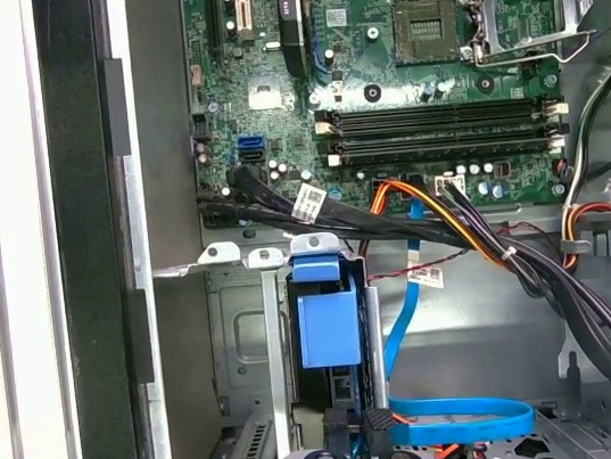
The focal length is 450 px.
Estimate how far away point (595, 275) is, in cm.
25.9
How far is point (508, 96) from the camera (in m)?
0.299
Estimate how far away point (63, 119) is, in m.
0.143
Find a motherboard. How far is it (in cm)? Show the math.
Position in the image: (337, 84)
Opposite edges: (189, 92), (560, 92)
Apparent size = 560 − 189 = 371 px
Real size ≈ 24.6 cm
Distance = focal length × real size ÷ apparent size = 450 × 24.6 ÷ 371 = 29.8 cm
